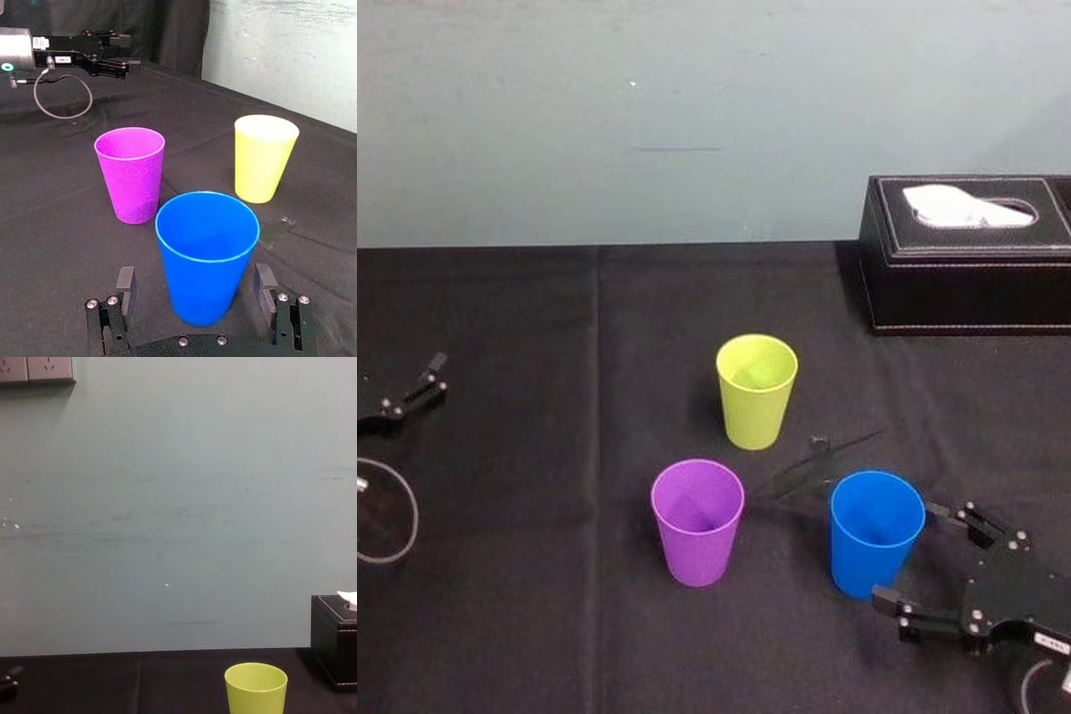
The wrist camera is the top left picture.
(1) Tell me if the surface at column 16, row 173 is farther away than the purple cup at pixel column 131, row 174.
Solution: Yes
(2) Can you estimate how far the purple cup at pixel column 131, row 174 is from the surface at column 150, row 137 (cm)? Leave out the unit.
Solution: 5.6
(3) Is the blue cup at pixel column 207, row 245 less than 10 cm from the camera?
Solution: No
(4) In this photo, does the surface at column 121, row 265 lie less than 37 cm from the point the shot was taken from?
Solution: Yes
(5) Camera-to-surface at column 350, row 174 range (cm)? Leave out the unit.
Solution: 37.9
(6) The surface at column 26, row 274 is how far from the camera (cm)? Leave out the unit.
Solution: 24.2
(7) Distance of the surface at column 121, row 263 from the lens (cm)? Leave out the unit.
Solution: 25.4
